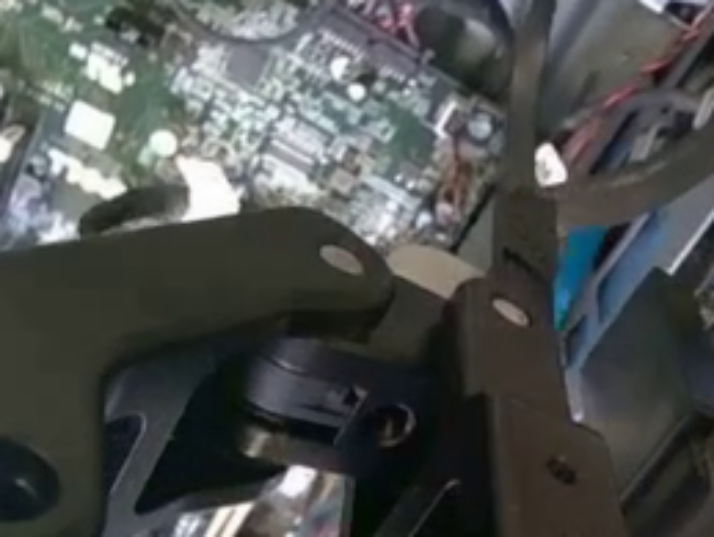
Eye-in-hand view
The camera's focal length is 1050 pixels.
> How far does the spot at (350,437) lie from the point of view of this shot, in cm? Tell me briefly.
The depth of the spot at (350,437) is 10.8cm.
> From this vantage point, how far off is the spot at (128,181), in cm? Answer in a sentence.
The camera sees the spot at (128,181) at a depth of 36.6cm.
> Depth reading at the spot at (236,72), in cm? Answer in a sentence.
The distance between the lens and the spot at (236,72) is 34.2cm.
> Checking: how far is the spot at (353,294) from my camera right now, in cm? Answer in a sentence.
Seen from the camera, the spot at (353,294) lies at a depth of 10.9cm.
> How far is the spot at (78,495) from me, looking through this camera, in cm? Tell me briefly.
Measured from the camera, the spot at (78,495) is 7.2cm away.
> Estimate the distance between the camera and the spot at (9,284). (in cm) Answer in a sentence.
The estimated depth of the spot at (9,284) from the camera is 8.8cm.
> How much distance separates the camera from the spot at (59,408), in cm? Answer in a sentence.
The spot at (59,408) has a depth from the camera of 7.8cm.
